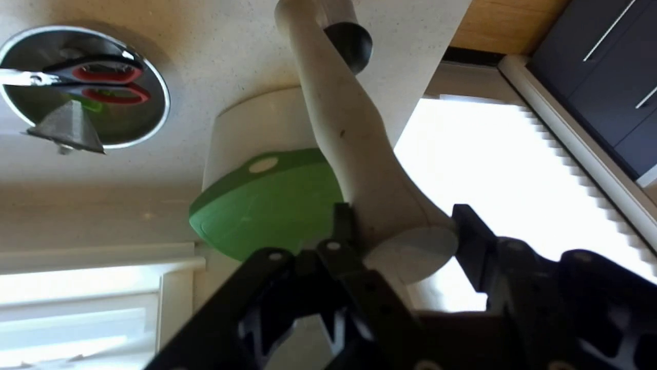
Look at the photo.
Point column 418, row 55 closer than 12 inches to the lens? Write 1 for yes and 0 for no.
0
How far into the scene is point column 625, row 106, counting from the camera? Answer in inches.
57.3 inches
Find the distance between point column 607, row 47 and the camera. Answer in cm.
152.8 centimeters
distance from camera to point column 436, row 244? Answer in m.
0.148 meters
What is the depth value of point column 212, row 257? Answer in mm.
759 millimeters
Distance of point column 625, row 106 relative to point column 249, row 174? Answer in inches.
62.6 inches
